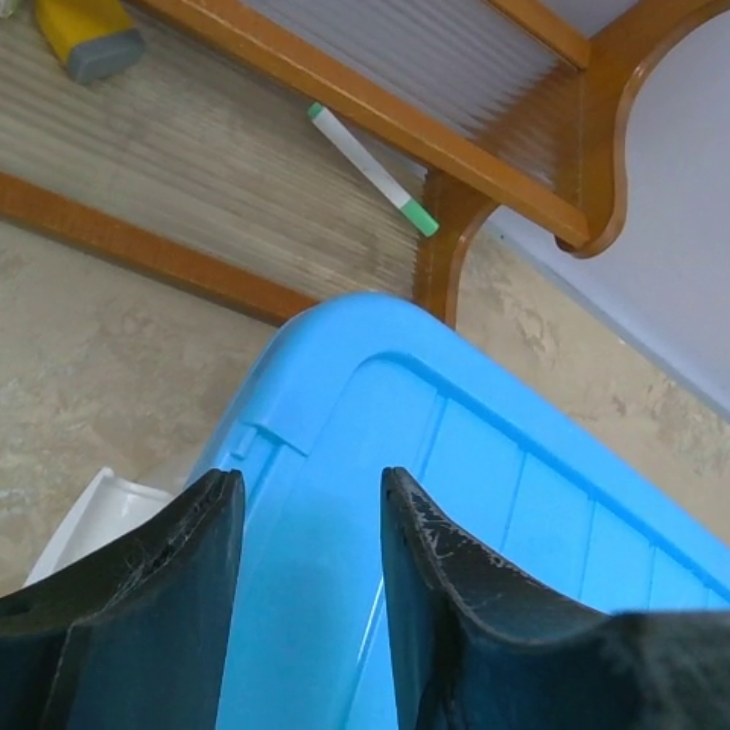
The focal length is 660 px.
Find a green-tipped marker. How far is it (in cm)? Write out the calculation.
Pixel: (359, 155)
Edge pixels: (310, 105), (433, 232)
Span in the image = √((433 - 310)² + (232 - 105)²) = 177 px
Physical span ≈ 12.3 cm
Distance from the camera = focal length × physical span / span in the image = 660 × 12.3 / 177 = 45.9 cm
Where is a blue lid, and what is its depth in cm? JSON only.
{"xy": [373, 394], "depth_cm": 21.0}
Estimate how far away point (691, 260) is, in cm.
56.5
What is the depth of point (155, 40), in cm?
40.8
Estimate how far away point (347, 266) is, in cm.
45.7
